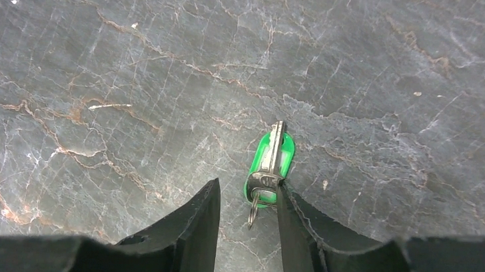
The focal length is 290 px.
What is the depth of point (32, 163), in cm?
21.2
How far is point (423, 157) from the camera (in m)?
0.163
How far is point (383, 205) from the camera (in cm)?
16.6
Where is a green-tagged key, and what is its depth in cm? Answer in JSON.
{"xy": [274, 155], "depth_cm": 17.2}
